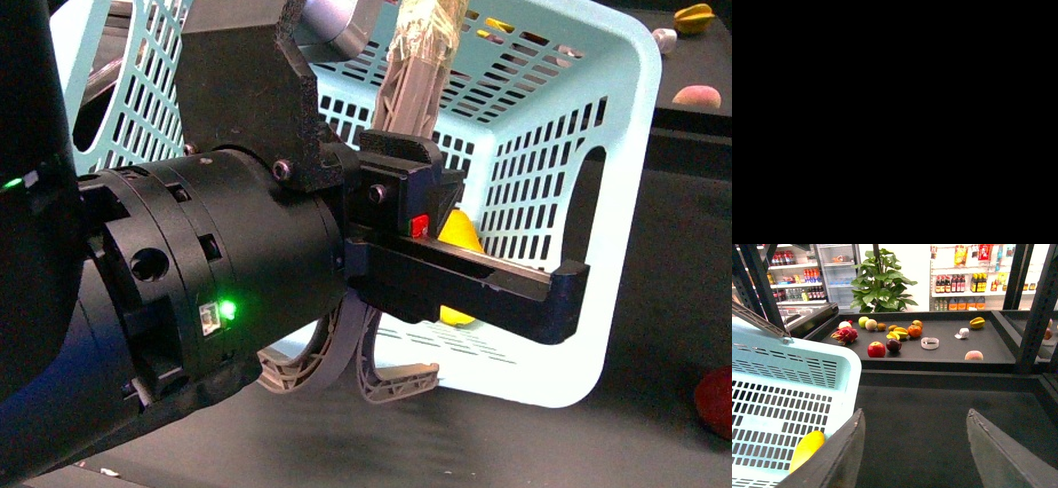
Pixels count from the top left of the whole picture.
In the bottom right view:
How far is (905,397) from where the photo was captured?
77.3cm

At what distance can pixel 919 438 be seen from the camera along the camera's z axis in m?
0.615

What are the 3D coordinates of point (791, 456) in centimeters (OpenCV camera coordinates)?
(-22.7, 19.3, 44.1)

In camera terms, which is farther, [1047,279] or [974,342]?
[974,342]

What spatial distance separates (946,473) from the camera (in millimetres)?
517

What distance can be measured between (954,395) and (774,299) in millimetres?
831

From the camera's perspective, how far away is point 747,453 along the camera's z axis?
1.465 ft

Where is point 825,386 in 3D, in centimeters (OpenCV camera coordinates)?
(-16.6, 4.4, 48.5)

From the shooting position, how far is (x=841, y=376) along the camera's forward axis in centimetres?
41.6

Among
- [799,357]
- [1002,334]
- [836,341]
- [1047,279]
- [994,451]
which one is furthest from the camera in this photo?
[836,341]

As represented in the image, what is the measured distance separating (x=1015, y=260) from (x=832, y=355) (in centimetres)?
179.1

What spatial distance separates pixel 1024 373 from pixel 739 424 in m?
0.902

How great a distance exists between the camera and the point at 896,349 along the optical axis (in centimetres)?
110.3

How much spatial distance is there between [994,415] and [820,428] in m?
0.537

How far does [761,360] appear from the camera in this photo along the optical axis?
15.73 inches

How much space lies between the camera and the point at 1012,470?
0.065 meters
